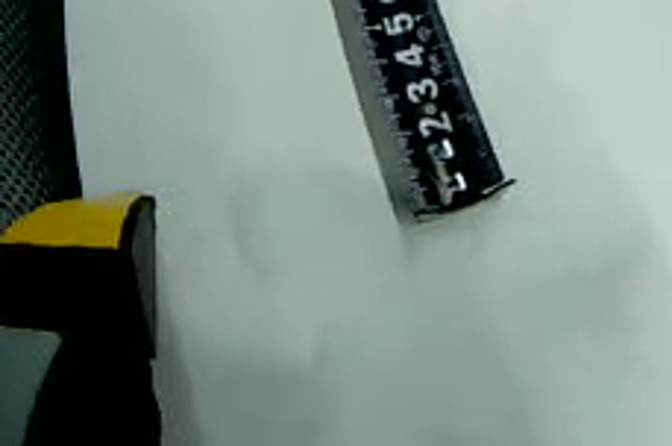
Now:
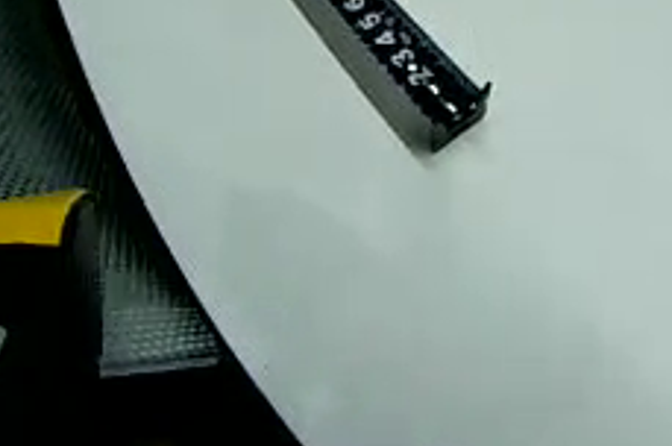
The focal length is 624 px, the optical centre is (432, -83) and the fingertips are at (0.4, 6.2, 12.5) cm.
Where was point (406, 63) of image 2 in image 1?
[424, 99]
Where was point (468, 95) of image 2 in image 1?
[484, 174]
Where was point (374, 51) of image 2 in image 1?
[386, 70]
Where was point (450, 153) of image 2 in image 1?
[440, 229]
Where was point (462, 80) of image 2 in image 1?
[485, 153]
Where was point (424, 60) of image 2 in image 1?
[447, 104]
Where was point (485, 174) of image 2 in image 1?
[476, 268]
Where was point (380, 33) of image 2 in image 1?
[405, 46]
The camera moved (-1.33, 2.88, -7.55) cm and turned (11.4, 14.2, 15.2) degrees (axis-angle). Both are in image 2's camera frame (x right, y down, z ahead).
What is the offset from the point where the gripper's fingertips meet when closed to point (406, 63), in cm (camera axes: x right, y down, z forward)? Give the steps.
Match in image 1: (424, 99)
Lens distortion: small
Corrected for the turn = (424, 99) rotated by (-11.4, -14.2, -15.2) degrees = (332, 267)
Shift in y = 267 - 63 = 204 px
Pixels from centre = 267 - (-83) = 350 px
Depth = (focal length * move down - pixels from centre * move ahead) / shift = (624 * 2.88 - 350 * (-7.55)) / 204 = (1797.12 - (-2642.5)) / 204 = 4439.62 / 204 = 21.8 cm
Right of the camera = (x - centre x) * depth / focal length = (406 - 432) * 21.8 / 624 = -0.9 cm
Down from the camera = (y - centre y) * depth / focal length = (63 - (-83)) * 21.8 / 624 = 5.1 cm
Offset = (right, down, depth) - fingertips = (-0.9, 5.1, 21.8) - (0.4, 6.2, 12.5) = (-1.3, -1.1, 9.3) cm
If I closed now, would that point be between the fingertips? no
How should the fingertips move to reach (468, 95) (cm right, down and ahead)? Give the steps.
Match in image 1: (484, 174)
Lens distortion: large, but it mostly cancels out here
Corrected for the turn = (484, 174) rotated by (-11.4, -14.2, -15.2) degrees = (418, 327)
Shift in y = 327 - 95 = 232 px
Pixels from centre = 327 - (-83) = 410 px
Depth = (focal length * move down - pixels from centre * move ahead) / shift = (624 * 2.88 - 410 * (-7.55)) / 232 = (1797.12 - (-3095.5)) / 232 = 4892.62 / 232 = 21.1 cm
Right of the camera ~ 1.2 cm
Down from the camera ~ 6.2 cm
Offset = (right, down, depth) - fingertips = (1.2, 6.2, 21.1) - (0.4, 6.2, 12.5) = (0.8, 0.0, 8.6) cm
If I closed now, would that point be between the fingertips? no
